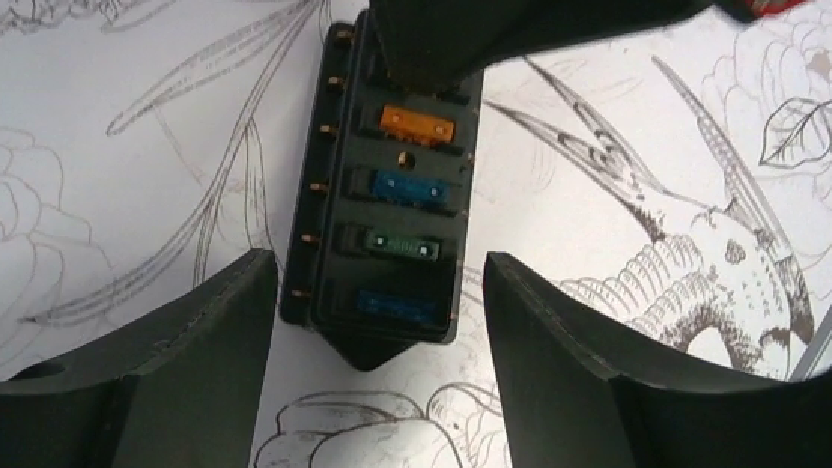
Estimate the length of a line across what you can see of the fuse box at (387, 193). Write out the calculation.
True size ≈ 4.8 cm
Edge pixels: (302, 179), (468, 208)
Size in pixels = √((468 - 302)² + (208 - 179)²) = 169 px
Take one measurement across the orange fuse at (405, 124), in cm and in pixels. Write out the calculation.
True size ≈ 2.1 cm
Edge pixels: (379, 118), (453, 136)
Size in pixels = √((453 - 379)² + (136 - 118)²) = 76 px
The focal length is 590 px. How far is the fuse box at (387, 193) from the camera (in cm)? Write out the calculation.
Depth = focal length · true size / size in pixels = 590 · 4.8 / 169 = 16.8 cm
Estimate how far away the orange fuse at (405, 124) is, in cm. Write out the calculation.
Depth = focal length · true size / size in pixels = 590 · 2.1 / 76 = 16.3 cm
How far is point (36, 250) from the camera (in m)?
0.16
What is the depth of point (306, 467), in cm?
16.5
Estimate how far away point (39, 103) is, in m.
0.17
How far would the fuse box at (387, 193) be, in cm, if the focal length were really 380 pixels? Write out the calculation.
Depth = focal length · true size / size in pixels = 380 · 4.8 / 169 = 10.8 cm
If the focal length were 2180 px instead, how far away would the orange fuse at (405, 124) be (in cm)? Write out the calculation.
Depth = focal length · true size / size in pixels = 2180 · 2.1 / 76 = 60.2 cm
